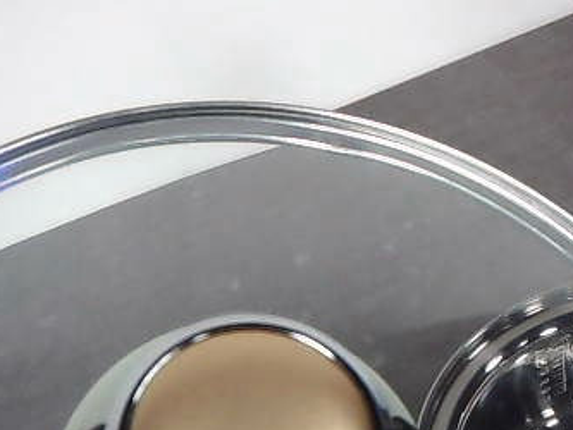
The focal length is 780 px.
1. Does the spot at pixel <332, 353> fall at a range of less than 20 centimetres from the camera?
Yes.
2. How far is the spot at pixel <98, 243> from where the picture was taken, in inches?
32.5 inches.
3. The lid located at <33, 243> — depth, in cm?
86.1 centimetres.
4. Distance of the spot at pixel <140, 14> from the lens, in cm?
74.5 centimetres.
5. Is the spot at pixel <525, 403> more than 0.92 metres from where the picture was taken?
No.
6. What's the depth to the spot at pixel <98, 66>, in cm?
76.2 centimetres.
